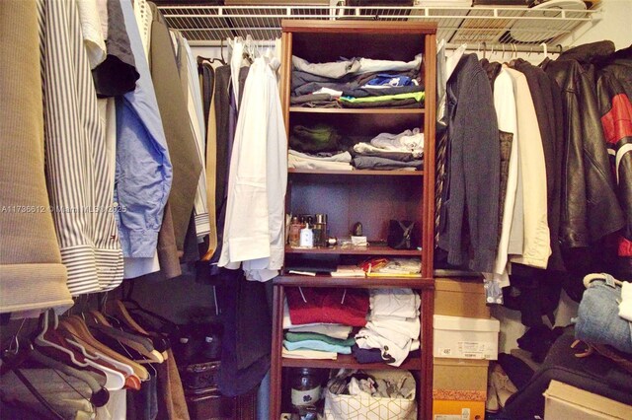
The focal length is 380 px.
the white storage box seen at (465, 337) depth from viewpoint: 1.73 meters
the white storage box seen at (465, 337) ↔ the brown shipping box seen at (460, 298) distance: 0.18 meters
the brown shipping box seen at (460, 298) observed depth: 1.75 meters
